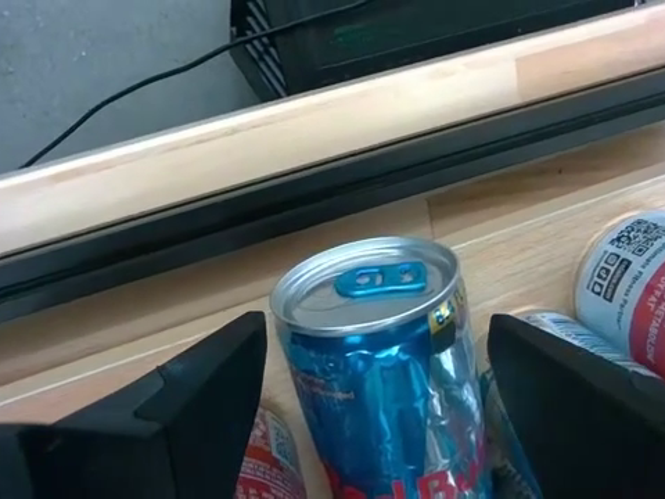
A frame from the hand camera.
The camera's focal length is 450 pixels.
| distance from the surface at [498, 67] to the blue beverage can at [374, 374] (centimetres) | 14 |
| the surface at [571, 262] depth estimate (centimetres) | 16 |
| the surface at [588, 142] distance from lens (centimetres) | 17 |
